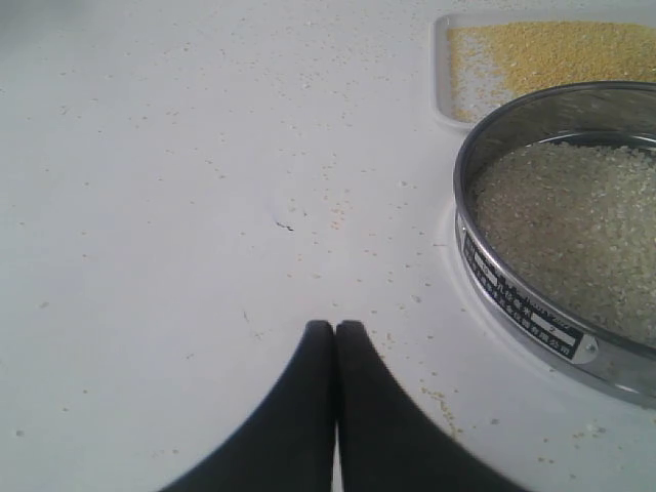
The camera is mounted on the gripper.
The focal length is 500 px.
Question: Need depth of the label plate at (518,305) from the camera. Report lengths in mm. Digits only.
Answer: 237

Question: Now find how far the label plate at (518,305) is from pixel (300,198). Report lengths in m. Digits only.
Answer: 0.161

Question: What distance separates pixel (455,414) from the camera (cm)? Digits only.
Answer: 23.2

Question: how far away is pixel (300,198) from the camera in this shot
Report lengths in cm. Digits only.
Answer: 34.4

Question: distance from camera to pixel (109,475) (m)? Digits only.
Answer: 0.222

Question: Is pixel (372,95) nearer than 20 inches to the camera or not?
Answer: Yes

